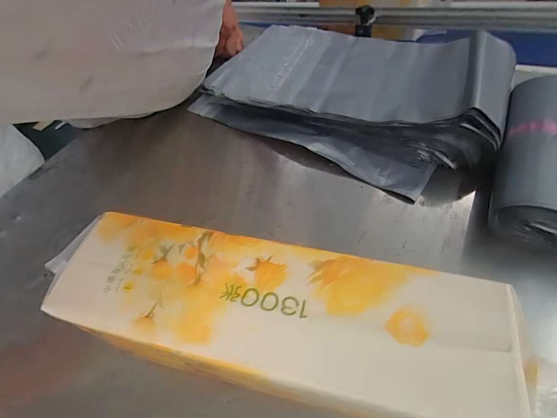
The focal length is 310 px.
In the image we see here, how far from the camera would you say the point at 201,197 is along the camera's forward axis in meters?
0.576

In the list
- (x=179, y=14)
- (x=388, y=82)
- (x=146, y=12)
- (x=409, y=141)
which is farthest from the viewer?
(x=388, y=82)

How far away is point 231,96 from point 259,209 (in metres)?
0.249

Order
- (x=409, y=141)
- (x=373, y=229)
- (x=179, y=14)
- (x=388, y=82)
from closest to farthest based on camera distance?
(x=179, y=14) < (x=373, y=229) < (x=409, y=141) < (x=388, y=82)

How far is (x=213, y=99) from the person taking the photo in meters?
0.560

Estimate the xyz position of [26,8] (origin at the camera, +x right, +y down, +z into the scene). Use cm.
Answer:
(-15.6, -12.4, 19.1)

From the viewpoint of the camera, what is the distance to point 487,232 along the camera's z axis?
0.367 m

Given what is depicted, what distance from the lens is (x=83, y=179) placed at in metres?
0.469

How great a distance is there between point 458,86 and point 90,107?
1.563 feet

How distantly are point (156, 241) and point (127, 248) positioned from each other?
0.022m

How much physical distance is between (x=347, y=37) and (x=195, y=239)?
52.8 cm

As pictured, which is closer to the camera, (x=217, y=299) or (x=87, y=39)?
(x=217, y=299)

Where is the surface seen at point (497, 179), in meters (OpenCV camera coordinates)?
(0.267, -0.036, 0.382)

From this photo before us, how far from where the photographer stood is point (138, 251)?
23.7 cm

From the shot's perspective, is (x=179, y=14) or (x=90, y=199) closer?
(x=179, y=14)

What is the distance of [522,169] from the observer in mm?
366

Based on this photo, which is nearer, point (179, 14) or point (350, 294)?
point (350, 294)

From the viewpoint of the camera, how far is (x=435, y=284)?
209 mm

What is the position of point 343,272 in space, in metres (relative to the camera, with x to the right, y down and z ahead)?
(0.045, 0.045, 0.218)

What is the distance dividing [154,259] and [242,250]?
67mm

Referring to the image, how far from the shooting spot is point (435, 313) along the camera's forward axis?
0.198m

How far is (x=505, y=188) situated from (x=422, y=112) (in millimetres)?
145

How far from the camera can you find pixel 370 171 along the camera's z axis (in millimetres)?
443
